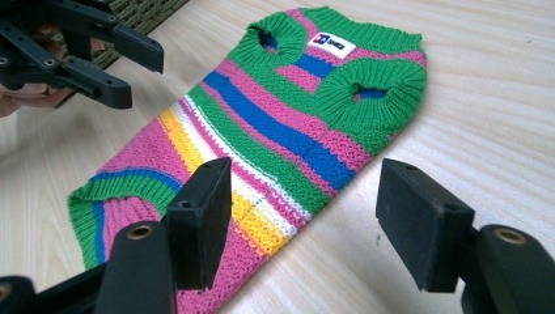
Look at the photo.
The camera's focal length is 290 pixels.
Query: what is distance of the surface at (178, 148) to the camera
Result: 21.3 cm
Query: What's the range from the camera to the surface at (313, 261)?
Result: 14.4 cm
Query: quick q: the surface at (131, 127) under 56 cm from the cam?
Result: Yes
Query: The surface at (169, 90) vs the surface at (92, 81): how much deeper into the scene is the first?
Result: 9.1 cm
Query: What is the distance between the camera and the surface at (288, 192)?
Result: 15.9 cm
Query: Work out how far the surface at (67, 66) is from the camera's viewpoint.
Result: 17.6 cm
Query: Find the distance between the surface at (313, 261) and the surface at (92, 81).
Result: 17.4 cm
